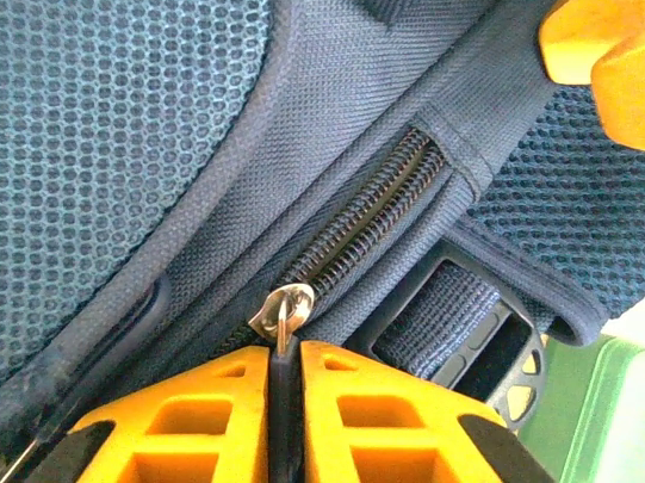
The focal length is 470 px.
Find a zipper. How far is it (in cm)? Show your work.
Location: (339, 247)
Edges: (254, 343), (433, 142)
Apparent size = √((433 - 254)² + (343 - 142)²) = 269 px
Actual size ≈ 5.3 cm
Distance = focal length × actual size / apparent size = 470 × 5.3 / 269 = 9.3 cm
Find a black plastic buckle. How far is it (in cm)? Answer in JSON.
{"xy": [506, 334], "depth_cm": 9.9}
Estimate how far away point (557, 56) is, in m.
0.098
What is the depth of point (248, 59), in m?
0.069
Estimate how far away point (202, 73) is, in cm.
6.8
